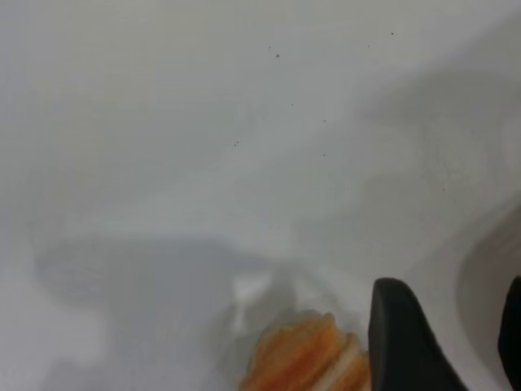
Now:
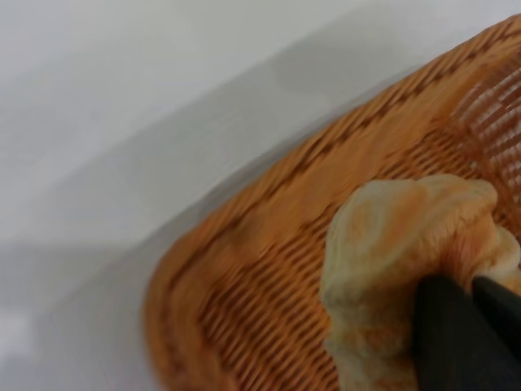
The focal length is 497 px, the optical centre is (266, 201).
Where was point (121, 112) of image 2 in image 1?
[400, 59]
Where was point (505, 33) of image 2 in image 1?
out of view
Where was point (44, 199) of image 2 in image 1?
[329, 136]
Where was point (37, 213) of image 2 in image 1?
[322, 148]
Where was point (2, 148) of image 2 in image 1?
[295, 83]
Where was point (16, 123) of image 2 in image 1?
[308, 60]
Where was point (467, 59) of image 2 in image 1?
out of view
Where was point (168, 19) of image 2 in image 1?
out of view
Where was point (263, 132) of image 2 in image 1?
out of view
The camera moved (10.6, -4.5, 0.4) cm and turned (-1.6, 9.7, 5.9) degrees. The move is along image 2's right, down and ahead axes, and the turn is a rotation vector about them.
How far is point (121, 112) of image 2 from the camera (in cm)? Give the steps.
Same point in image 1: (400, 59)
Lens distortion: small
With the camera's turn undone = (400, 59) rotated by (1.6, -9.7, -5.9) degrees = (298, 40)
Shift in x = 298 - 121 = 177 px
Pixels from centre = 298 - 266 = 32 px
Depth = (focal length * move right - pixels from centre * move ahead) / shift = (497 * 10.6 - 32 * 0.4) / 177 = (5268.2 - 12.8) / 177 = 5255.4 / 177 = 29.7 cm
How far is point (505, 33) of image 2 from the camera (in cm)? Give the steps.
Same point in image 1: out of view, so can't triangulate
Depth by eye: about 30.2 cm
